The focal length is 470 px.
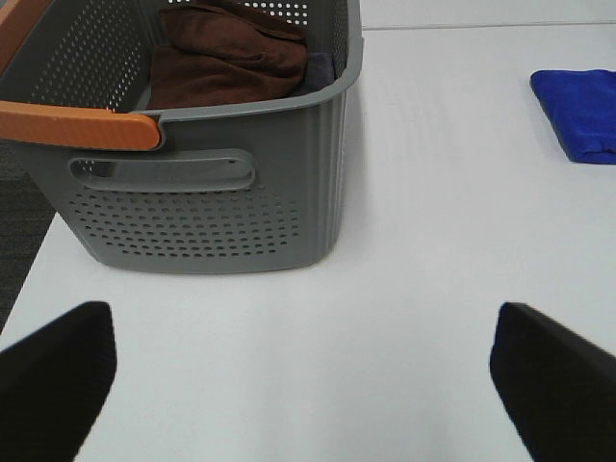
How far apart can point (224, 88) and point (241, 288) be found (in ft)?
0.756

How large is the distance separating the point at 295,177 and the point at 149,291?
18.7 centimetres

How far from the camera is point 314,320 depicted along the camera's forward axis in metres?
0.385

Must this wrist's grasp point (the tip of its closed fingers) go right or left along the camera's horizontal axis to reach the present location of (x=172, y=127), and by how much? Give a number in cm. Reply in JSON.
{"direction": "left", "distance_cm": 7.6}

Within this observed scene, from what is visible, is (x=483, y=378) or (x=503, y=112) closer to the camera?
(x=483, y=378)

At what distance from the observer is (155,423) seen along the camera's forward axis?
34.2 centimetres

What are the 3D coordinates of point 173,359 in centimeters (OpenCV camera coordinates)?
(-10.3, 11.6, 37.1)

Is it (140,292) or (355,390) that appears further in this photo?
(140,292)

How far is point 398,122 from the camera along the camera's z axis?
52.9 centimetres

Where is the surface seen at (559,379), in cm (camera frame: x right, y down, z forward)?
(5.0, 3.3, 9.4)

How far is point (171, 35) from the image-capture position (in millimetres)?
540

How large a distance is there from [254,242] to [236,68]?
0.753 feet

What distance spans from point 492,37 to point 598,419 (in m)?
0.634

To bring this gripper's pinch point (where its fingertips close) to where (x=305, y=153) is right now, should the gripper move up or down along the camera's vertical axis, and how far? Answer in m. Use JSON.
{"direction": "up", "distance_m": 0.066}

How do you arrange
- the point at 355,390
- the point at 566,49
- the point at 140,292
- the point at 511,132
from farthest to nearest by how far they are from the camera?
the point at 566,49 > the point at 511,132 > the point at 140,292 > the point at 355,390

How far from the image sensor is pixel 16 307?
0.406 meters

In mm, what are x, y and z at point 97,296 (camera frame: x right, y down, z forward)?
(-172, 72, 396)

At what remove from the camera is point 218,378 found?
14.17 inches

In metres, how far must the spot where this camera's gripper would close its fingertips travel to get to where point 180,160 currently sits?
0.196

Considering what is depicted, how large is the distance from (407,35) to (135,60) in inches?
13.76

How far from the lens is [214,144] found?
0.931 ft

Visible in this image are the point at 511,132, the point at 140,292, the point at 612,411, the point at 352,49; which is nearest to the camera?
the point at 612,411

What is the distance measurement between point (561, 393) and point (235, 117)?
212 mm

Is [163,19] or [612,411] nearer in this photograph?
[612,411]

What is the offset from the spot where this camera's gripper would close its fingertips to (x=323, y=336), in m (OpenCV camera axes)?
(0.014, 0.068, 0.255)

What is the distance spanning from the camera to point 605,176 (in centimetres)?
46.6

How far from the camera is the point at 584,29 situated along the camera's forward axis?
0.626 metres
